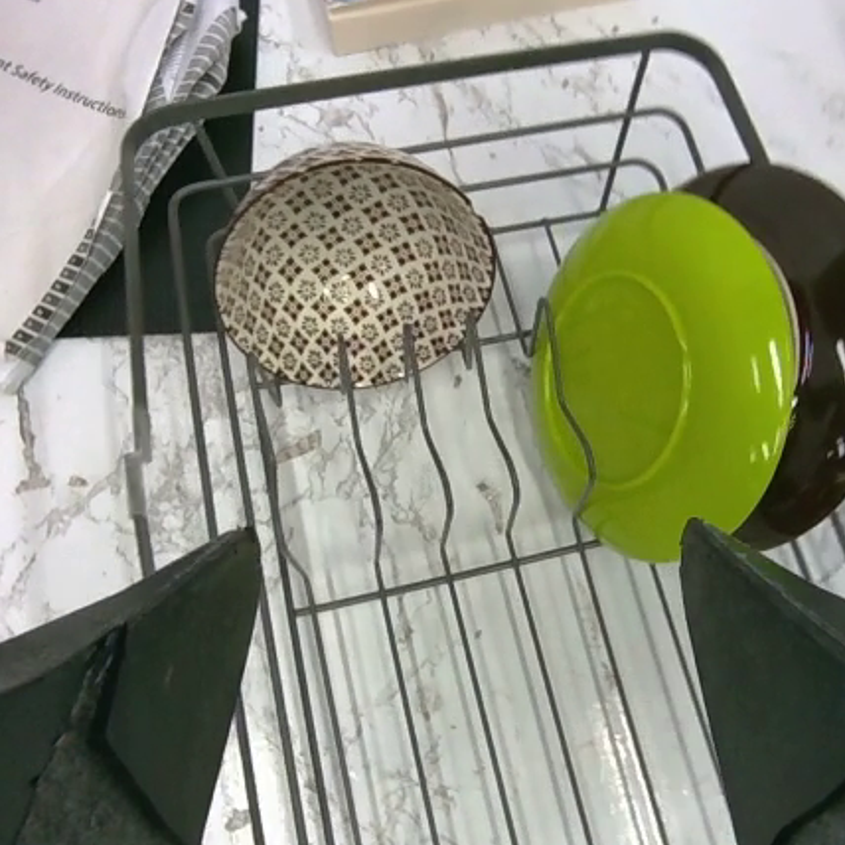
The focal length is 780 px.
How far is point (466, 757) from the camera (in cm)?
33.9
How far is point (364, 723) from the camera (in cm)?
34.1
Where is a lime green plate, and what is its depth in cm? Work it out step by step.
Pixel: (674, 338)
Endpoints: (664, 194), (664, 559)
Apparent size = 559 − 194 = 365 px
Actual size ≈ 14.2 cm
Distance = focal length × actual size ÷ apparent size = 780 × 14.2 ÷ 365 = 30.3 cm
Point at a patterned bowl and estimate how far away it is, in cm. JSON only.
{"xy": [354, 245], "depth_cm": 36.1}
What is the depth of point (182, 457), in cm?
37.5
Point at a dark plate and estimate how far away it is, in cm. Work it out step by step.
Pixel: (828, 255)
Endpoints: (778, 167), (831, 513)
Apparent size = √((831 − 778)² + (513 − 167)²) = 350 px
Actual size ≈ 12.9 cm
Distance = focal length × actual size ÷ apparent size = 780 × 12.9 ÷ 350 = 28.7 cm
